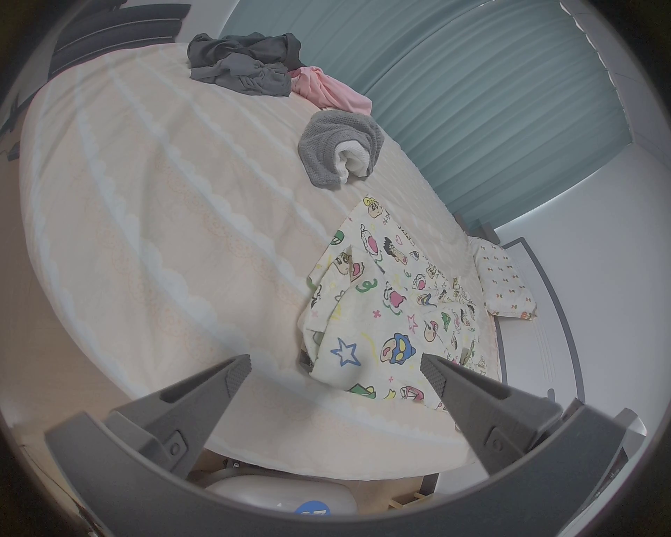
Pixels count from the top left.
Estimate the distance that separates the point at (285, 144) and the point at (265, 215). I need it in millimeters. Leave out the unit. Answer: 158
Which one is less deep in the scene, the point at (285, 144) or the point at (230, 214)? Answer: point at (230, 214)
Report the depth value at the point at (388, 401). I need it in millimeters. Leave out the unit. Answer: 175
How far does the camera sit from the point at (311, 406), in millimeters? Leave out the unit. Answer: 127
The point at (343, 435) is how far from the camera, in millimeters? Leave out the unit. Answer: 131
